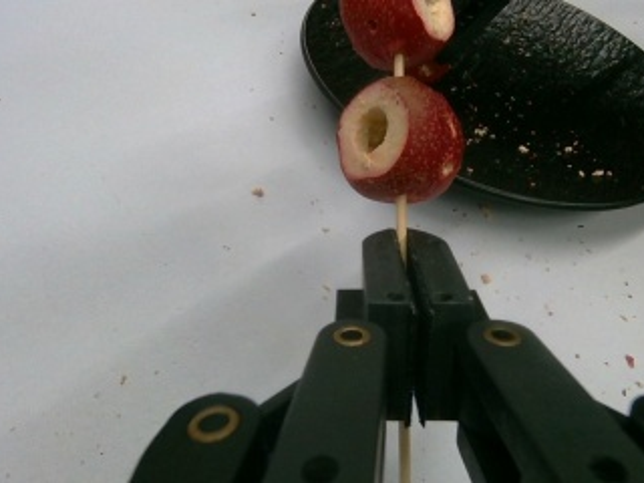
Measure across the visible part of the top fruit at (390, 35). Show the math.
True span ≈ 2.4 cm
Opposite edges: (349, 35), (449, 35)
Span in pixels = 449 - 349 = 100 px
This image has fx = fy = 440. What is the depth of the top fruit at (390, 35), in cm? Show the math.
Distance from the camera = focal length · true span / span in pixels = 440 · 2.4 / 100 = 10.6 cm
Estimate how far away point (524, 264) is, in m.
0.177
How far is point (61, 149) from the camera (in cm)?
17.5
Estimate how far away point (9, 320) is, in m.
0.132
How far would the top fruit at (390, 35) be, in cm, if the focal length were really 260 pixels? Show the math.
Distance from the camera = focal length · true span / span in pixels = 260 · 2.4 / 100 = 6.2 cm
